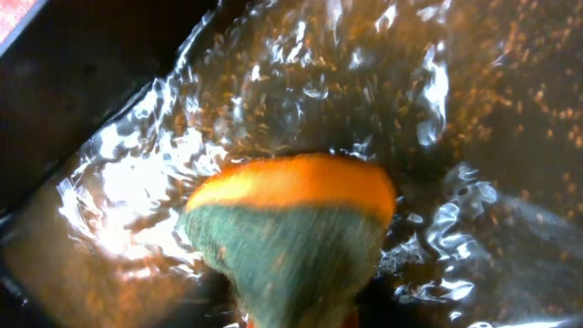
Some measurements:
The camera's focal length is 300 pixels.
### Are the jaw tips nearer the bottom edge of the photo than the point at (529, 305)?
no

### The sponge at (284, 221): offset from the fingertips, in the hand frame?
left 1 millimeter; up 28 millimeters; back 11 millimeters

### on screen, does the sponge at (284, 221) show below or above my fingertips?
above

